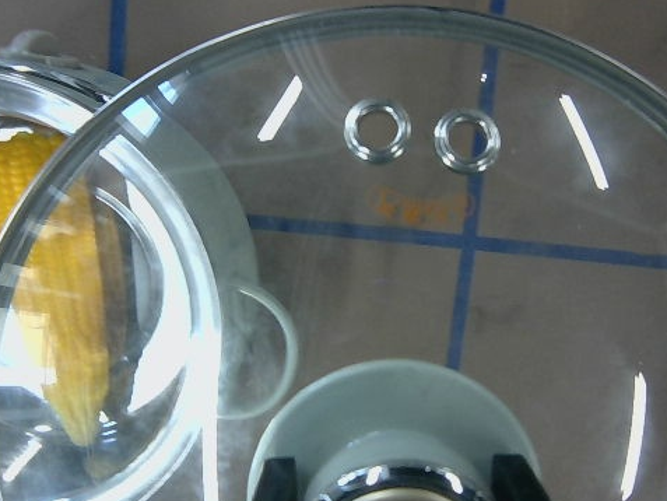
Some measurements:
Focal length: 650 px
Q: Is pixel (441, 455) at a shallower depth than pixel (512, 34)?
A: Yes.
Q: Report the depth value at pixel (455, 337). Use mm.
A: 414 millimetres.
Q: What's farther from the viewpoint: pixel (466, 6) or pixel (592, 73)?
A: Pixel (466, 6).
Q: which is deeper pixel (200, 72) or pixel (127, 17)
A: Pixel (127, 17).
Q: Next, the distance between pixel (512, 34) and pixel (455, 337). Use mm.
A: 249 millimetres.
